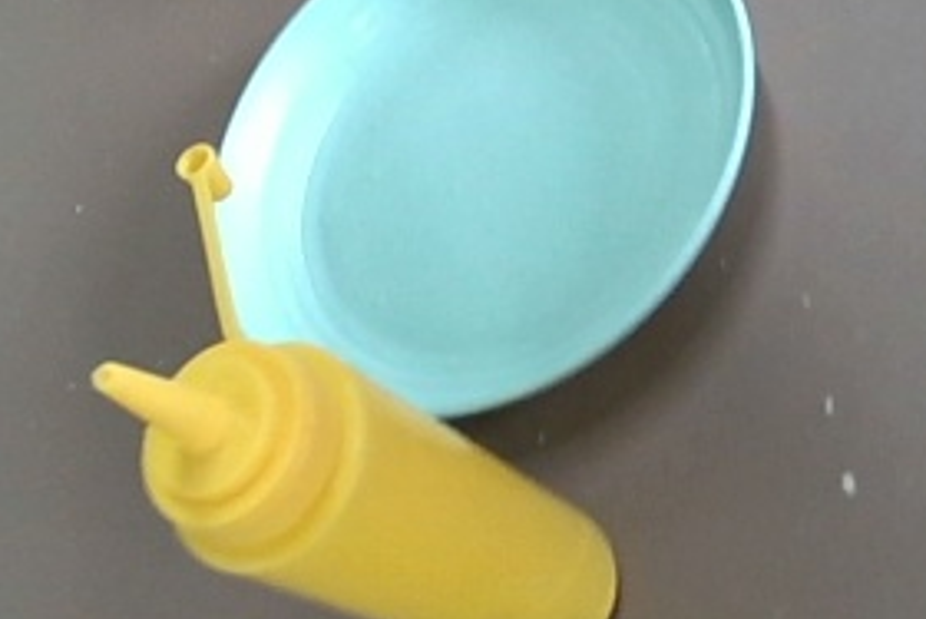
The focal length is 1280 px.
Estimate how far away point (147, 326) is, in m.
0.48
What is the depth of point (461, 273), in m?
0.42
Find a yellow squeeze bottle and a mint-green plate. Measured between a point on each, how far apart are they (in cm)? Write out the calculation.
Yellow squeeze bottle: pixel (319, 488), depth ≈ 24.2 cm
Mint-green plate: pixel (481, 153), depth ≈ 44.0 cm
Gap in the image plane ≈ 8.4 cm
Depth gap = 44.0 - 24.2 = 19.8 cm
Straight-line distance = √(gap in the image plane² + depth gap²) = √(8.4² + 19.8²) = 21.5 cm
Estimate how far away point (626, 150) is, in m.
0.41
